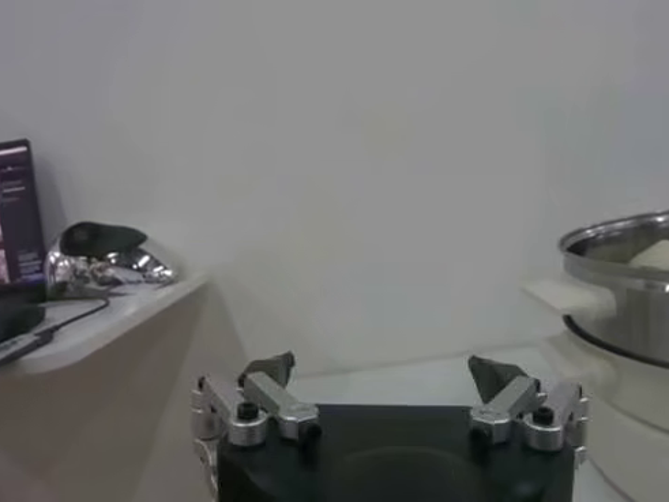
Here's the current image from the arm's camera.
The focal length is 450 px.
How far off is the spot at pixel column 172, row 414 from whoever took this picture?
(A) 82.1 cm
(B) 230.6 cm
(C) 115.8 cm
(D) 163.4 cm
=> A
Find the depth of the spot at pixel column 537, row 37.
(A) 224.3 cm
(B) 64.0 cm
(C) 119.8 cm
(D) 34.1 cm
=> B
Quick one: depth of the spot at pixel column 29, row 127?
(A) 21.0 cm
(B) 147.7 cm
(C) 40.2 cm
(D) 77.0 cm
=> D
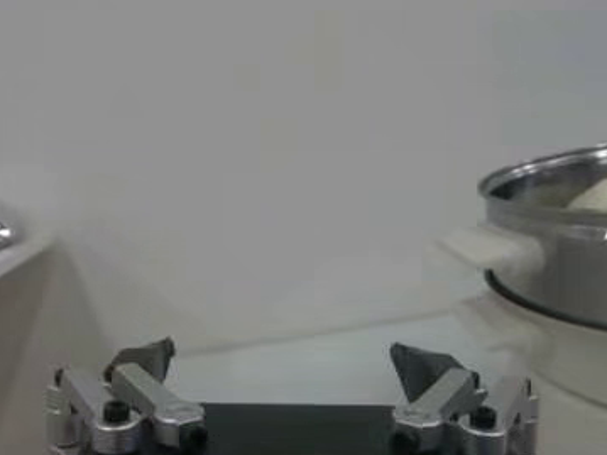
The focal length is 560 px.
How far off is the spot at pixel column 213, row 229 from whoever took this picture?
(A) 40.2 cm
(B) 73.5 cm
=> B
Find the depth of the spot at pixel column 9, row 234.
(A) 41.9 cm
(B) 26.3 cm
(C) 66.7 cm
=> C
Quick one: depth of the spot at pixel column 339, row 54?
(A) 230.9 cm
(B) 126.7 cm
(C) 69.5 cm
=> C
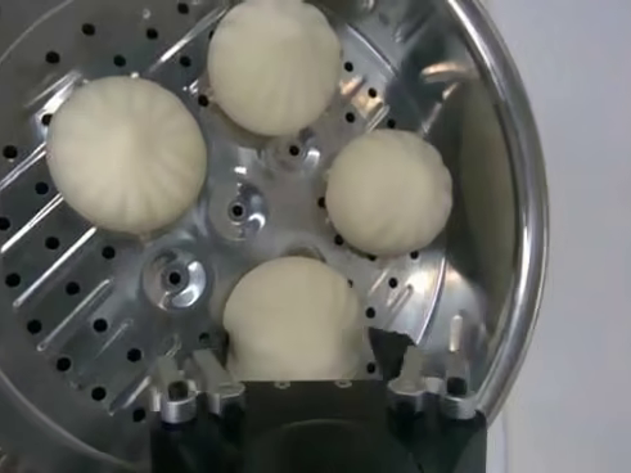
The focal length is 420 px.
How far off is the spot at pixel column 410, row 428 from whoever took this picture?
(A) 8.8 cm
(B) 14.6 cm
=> B
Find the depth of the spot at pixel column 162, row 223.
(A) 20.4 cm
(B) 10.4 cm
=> A
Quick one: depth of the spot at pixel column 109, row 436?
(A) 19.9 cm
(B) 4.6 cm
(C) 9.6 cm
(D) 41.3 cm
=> A
